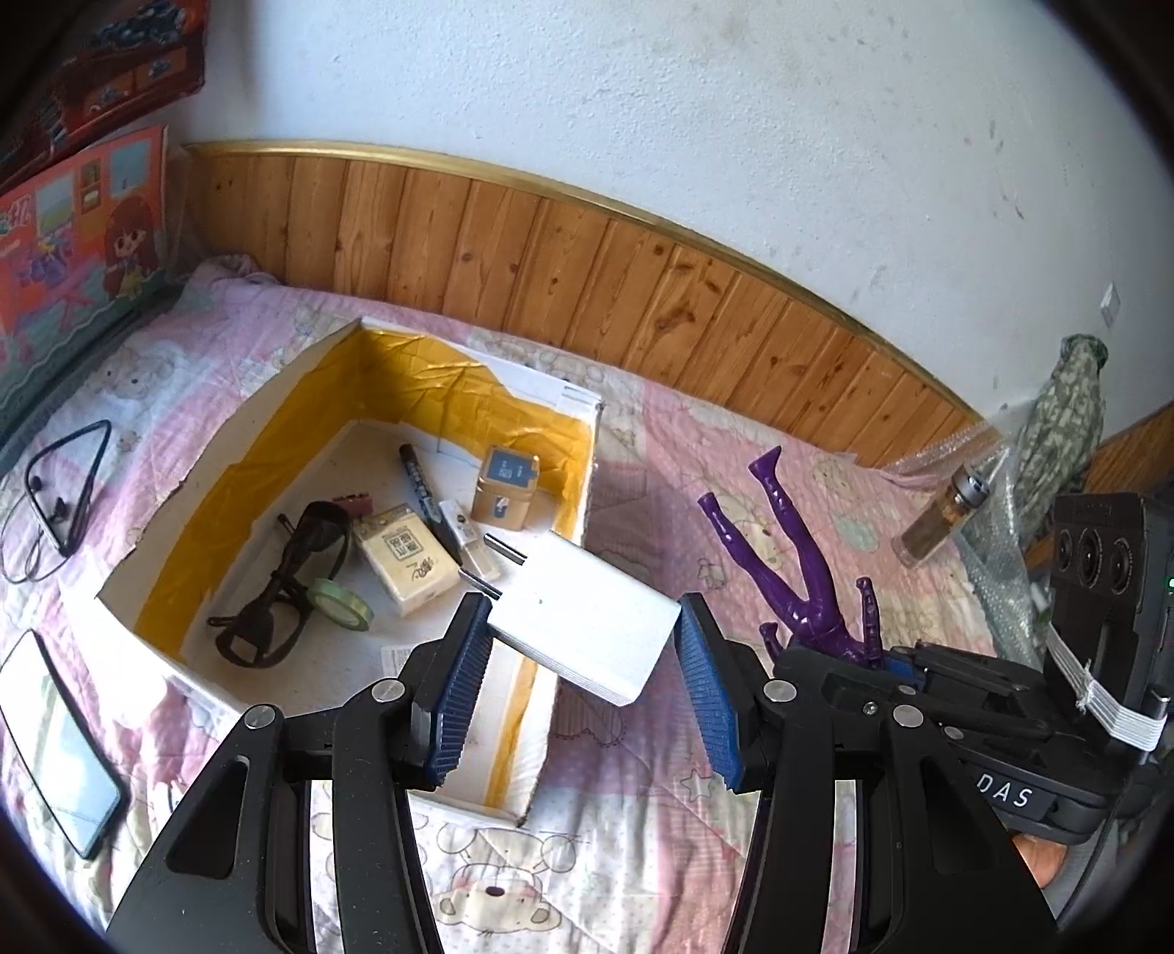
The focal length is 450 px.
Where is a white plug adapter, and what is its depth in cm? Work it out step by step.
Pixel: (569, 610)
Edges: (535, 661), (594, 556)
Apparent size = √((594 − 535)² + (661 − 556)²) = 120 px
Actual size ≈ 3.1 cm
Depth = focal length × actual size ÷ apparent size = 450 × 3.1 ÷ 120 = 11.6 cm
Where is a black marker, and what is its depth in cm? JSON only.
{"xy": [430, 511], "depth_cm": 35.5}
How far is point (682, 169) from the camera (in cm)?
45.1
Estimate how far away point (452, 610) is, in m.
0.32
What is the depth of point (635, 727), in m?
0.30
